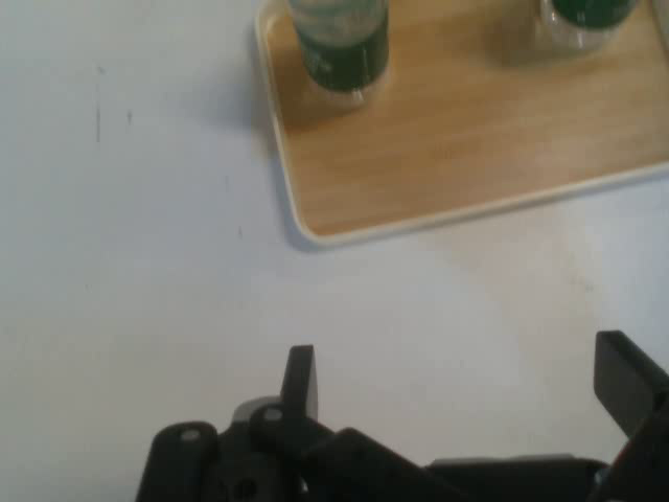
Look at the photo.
the tray at column 460, row 158 distance from viewpoint = 45.6 cm.
viewer distance to pixel column 260, row 105 = 47.2 cm.
